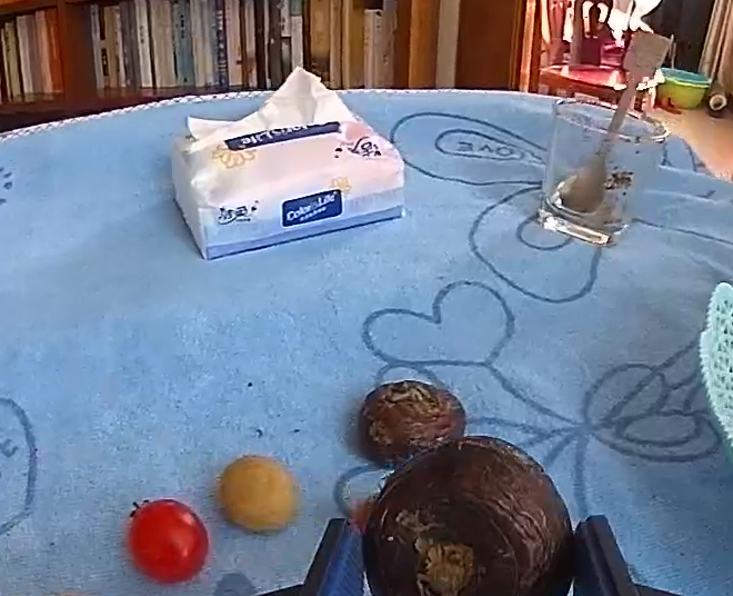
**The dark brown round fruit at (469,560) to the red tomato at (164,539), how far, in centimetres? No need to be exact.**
approximately 13 cm

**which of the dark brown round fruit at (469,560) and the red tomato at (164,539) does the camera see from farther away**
the red tomato

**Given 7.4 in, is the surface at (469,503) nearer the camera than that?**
yes

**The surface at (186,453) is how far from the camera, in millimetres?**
approximately 256 mm

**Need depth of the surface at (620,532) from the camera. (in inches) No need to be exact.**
approximately 8 in

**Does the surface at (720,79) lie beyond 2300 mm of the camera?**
yes

